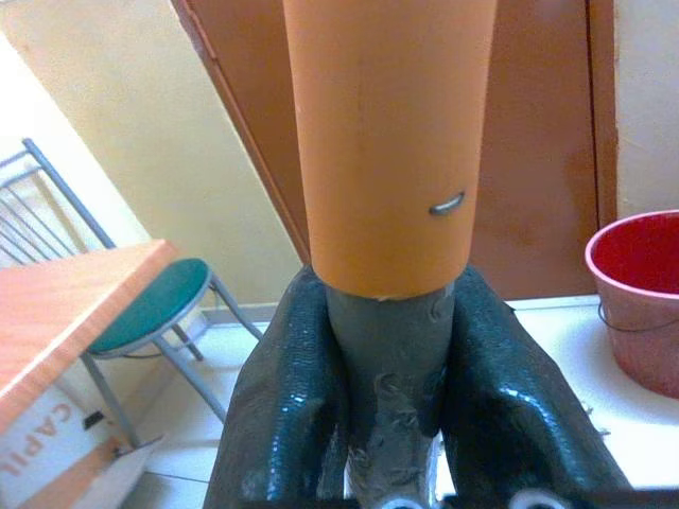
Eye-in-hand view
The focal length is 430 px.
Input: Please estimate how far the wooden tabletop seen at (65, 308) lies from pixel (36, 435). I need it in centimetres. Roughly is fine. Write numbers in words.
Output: ninety-three centimetres
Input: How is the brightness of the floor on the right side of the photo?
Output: The floor there is very bright and looks overexposed.
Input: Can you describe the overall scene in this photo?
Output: A gripper with dark, shiny fingers holds an upright object with an orange upper part and a grey lower part in an indoor room. Behind it are a brown door and pale walls, with a green-seated metal chair and a wood-look table edge on the left. A reddish bucket stands on the light floor at the right.
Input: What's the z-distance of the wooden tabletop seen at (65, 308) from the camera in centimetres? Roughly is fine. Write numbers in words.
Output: forty-three centimetres
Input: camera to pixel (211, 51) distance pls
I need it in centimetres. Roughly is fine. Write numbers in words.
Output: one hundred centimetres
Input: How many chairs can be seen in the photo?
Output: There is one chair.
